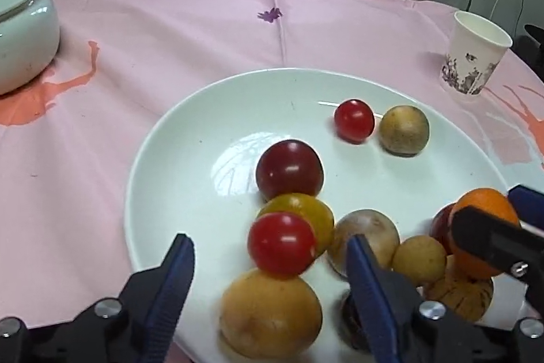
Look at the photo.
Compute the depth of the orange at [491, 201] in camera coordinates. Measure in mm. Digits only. 144
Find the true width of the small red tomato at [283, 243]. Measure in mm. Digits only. 29
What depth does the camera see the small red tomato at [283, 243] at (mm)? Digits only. 141
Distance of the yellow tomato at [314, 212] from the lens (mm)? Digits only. 176
